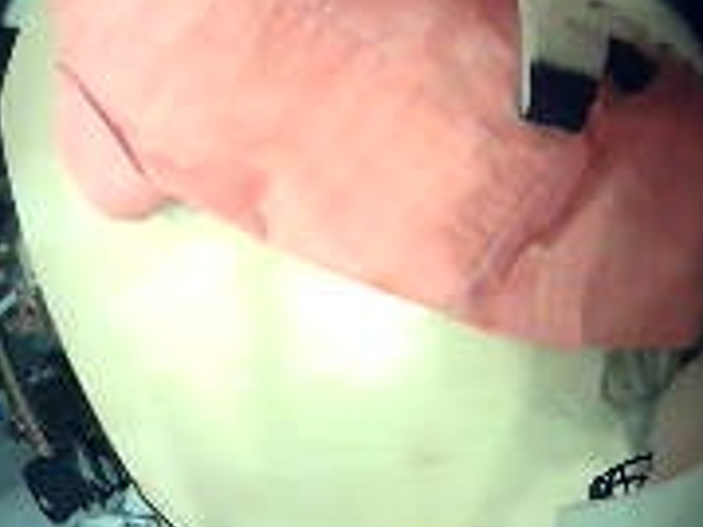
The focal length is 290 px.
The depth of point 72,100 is 13.1 centimetres.
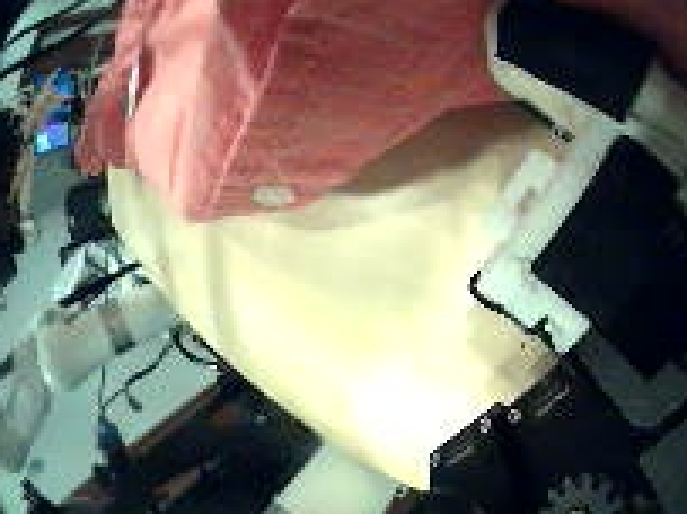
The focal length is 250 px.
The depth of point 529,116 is 6.6 centimetres.
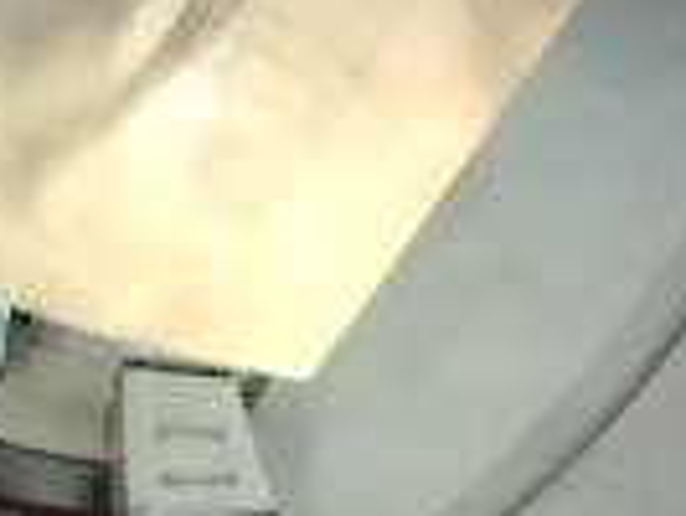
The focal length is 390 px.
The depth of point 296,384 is 120.0 centimetres.
